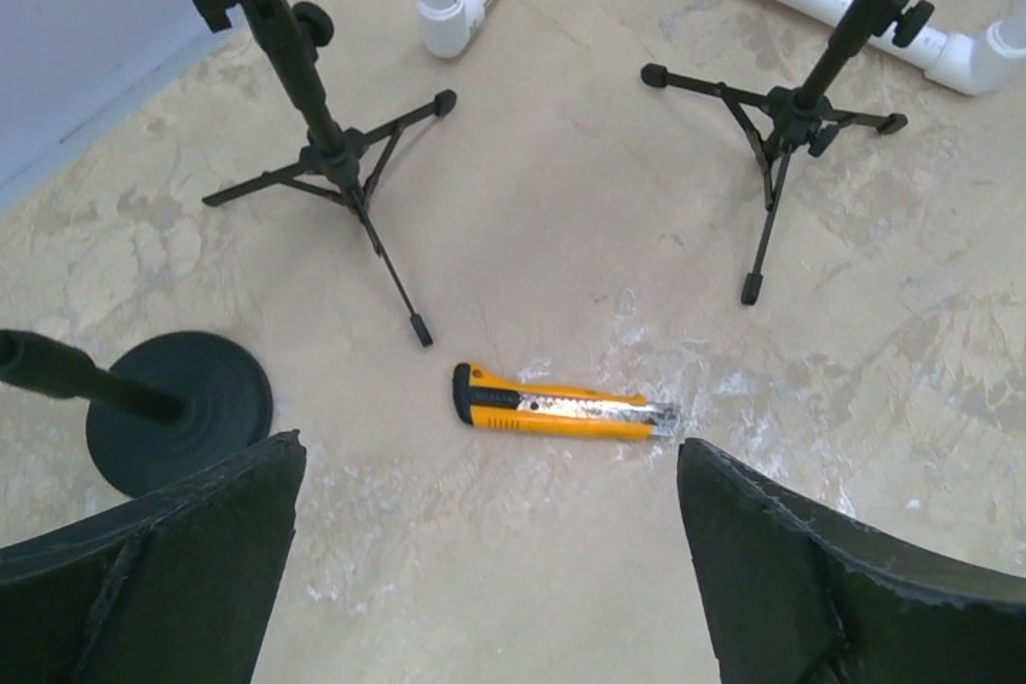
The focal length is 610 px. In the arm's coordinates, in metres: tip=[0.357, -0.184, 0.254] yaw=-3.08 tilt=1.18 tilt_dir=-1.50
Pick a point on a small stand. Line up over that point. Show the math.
Small stand: at (180, 398)
Spot straight below the gripper: (513, 516)
Gap right in the image ≈ -0.203 m
Gap up in the image ≈ 0.067 m
Image right, in the arm's axes = (cos(yaw), sin(yaw)) = (cos(-3.08), sin(-3.08)) = (-0.998, -0.062)
Image up, in the arm's axes = (-sin(yaw), cos(yaw)) = (0.062, -0.998)
Move = gap right × image right + gap up × image up = -0.203 × (-0.998, -0.062) + 0.067 × (0.062, -0.998) = (0.207, -0.054) m
New position = tip + move = (0.357, -0.184) + (0.207, -0.054) = (0.564, -0.238) m
Distance to move = √(0.207² + (-0.054)²) = 0.214 m
Already lined up (within 0.02 m)? 0.214 ≥ 0.02, so no
